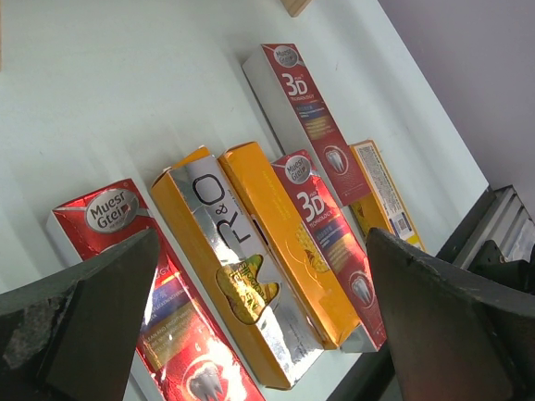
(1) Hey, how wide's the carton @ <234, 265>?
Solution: About 2.3 inches, judging by the image.
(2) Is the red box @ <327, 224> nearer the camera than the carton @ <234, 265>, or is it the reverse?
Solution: The carton is in front.
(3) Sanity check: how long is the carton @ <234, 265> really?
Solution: Somewhere around 7.4 inches.
